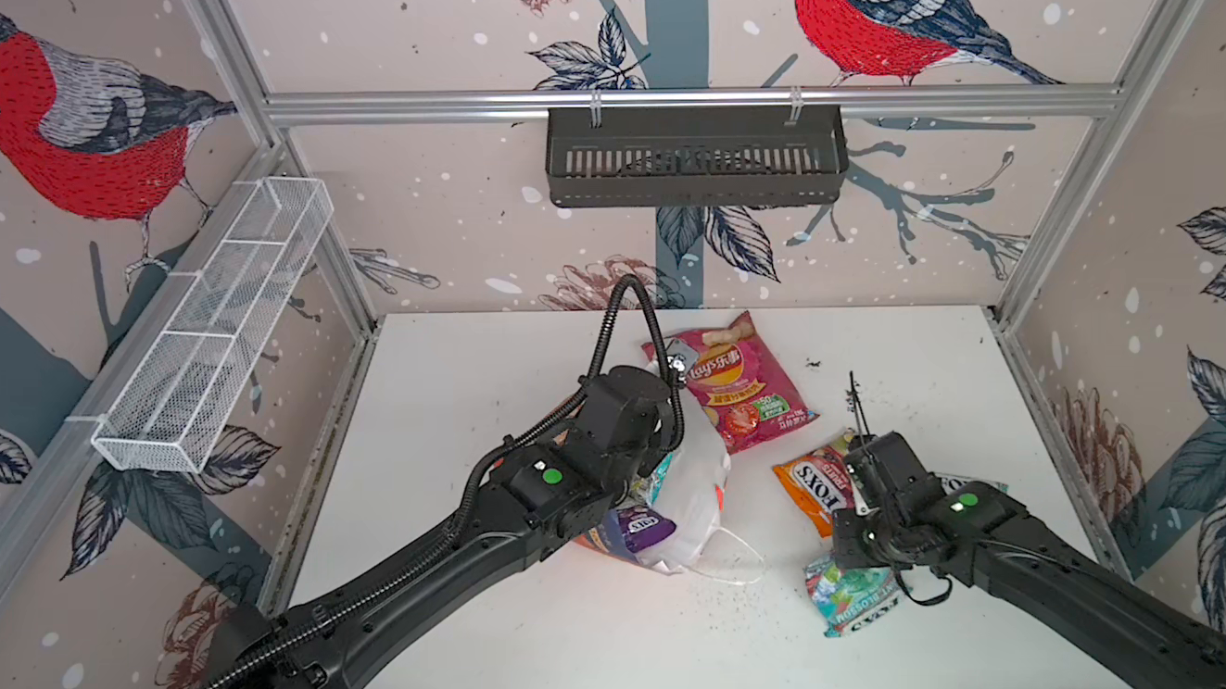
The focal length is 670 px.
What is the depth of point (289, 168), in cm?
99.5
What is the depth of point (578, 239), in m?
1.157
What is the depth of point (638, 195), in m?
0.930
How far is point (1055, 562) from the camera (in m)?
0.519
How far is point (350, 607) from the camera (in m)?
0.443
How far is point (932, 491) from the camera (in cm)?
64.4
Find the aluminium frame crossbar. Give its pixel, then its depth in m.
(276, 109), 0.942 m
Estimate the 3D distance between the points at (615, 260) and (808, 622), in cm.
67.2
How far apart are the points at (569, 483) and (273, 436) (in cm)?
66.7
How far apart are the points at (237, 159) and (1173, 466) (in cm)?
132.2
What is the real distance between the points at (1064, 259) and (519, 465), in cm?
101.5
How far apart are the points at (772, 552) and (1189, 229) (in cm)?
66.3
